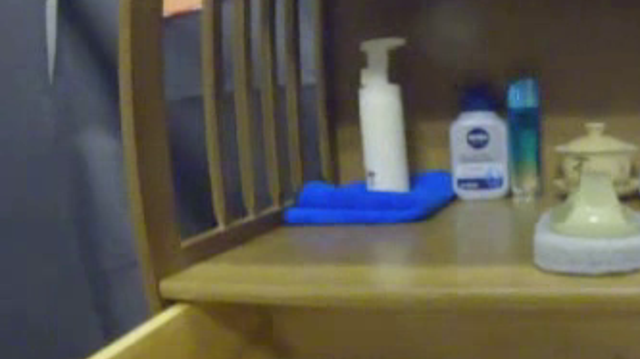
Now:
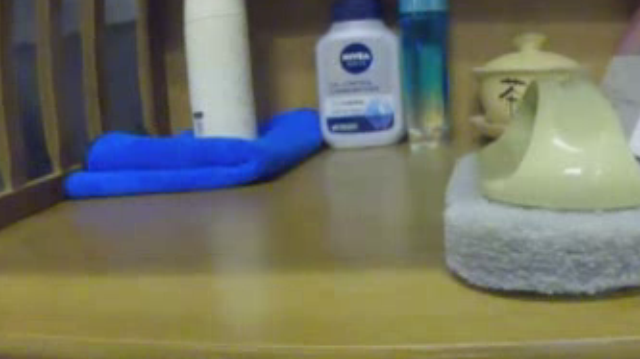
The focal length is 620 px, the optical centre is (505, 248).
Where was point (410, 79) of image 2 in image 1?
[514, 153]
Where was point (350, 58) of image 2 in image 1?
[474, 138]
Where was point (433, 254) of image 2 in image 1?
[526, 260]
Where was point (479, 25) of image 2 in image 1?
[561, 117]
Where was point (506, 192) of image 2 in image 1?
[561, 228]
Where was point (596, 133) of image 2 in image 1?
[604, 203]
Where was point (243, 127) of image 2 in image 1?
[400, 183]
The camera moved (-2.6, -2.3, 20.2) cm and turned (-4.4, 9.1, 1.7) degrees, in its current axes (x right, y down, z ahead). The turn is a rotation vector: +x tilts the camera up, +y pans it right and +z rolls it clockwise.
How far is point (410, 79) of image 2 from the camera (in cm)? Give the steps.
In image 1: (514, 153)
Lens distortion: too large to triangulate
Estimated depth ≈ 41.9 cm
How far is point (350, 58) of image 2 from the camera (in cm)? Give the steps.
In image 1: (474, 138)
Lens distortion: too large to triangulate
Estimated depth ≈ 40.2 cm
